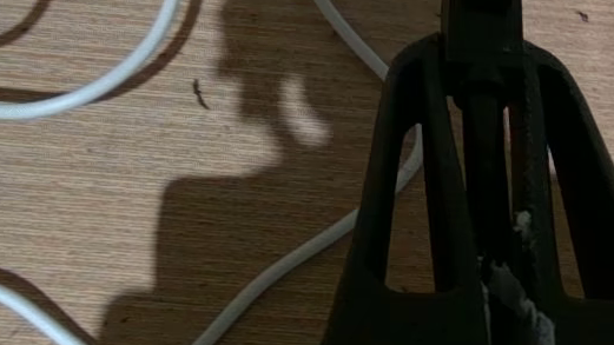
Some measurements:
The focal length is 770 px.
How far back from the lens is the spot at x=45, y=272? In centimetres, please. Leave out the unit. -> 17.1
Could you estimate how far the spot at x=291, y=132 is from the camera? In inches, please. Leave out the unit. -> 6.8
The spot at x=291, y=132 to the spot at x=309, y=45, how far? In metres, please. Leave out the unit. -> 0.021
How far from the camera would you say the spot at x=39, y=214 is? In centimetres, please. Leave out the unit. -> 17.4
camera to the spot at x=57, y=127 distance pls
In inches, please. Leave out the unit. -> 7.0
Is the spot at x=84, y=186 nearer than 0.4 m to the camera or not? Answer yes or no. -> Yes
